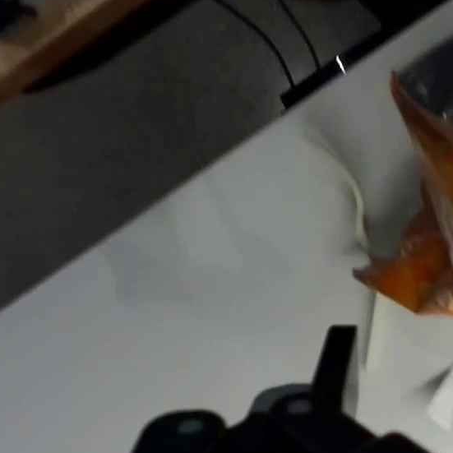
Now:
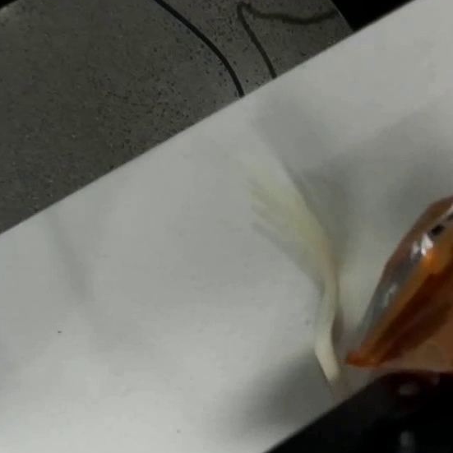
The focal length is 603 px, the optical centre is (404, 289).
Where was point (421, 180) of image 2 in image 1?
[400, 140]
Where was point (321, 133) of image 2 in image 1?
[345, 119]
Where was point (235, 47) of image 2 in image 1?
[278, 28]
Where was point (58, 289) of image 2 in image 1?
[212, 216]
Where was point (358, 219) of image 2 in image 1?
[369, 164]
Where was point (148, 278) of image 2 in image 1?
[259, 205]
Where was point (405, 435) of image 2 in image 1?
on the gripper
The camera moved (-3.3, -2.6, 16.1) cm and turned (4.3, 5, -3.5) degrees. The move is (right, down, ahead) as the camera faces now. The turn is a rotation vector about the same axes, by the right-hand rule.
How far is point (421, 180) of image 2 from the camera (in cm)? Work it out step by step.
In image 1: (400, 140)
Lens distortion: small
Corrected for the turn = (400, 140) rotated by (-4.3, -5, 3.5) degrees = (355, 185)
Disparity in x = 355 - 421 = -66 px
Pixels from centre = 355 - 404 = -49 px
Depth = (focal length · move right - pixels from centre · move ahead) / disparity = (603 · (-3.3) - (-49) · 16.1) / (-66) = (-1989.9 - (-788.9)) / (-66) = -1201 / (-66) = 18.2 cm
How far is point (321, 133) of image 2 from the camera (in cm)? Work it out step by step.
In image 1: (345, 119)
Lens distortion: small
Corrected for the turn = (345, 119) rotated by (-4.3, -5, 3.5) degrees = (302, 160)
Disparity in y = 160 - 133 = 27 px
Pixels from centre = 160 - 289 = -129 px
Depth = (focal length · move down - pixels from centre · move ahead) / disparity = (603 · (-2.6) - (-129) · 16.1) / 27 = (-1567.8 - (-2076.9)) / 27 = 509.1 / 27 = 18.9 cm
